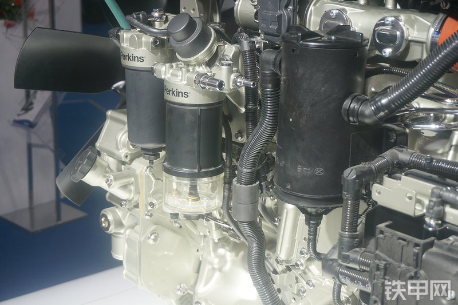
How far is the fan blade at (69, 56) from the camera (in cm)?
166.8
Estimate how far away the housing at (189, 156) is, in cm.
122.1
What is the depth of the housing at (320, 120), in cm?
115.1
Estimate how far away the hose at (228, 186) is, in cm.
127.1
